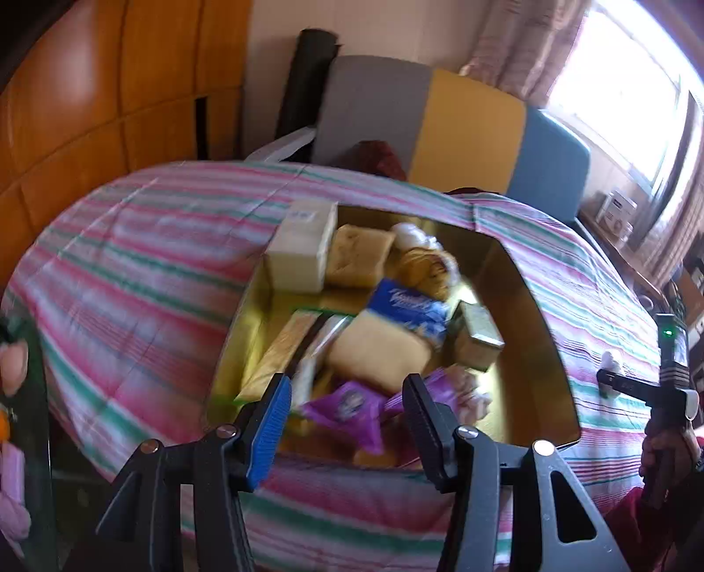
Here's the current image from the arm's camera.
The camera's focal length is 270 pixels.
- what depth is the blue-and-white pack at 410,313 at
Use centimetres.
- 22.2 centimetres
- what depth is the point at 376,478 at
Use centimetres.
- 15.5 centimetres
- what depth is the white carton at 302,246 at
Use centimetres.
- 23.1 centimetres
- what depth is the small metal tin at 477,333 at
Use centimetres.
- 18.8 centimetres
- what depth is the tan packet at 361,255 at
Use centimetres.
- 26.0 centimetres
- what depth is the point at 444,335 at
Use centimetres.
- 21.7 centimetres
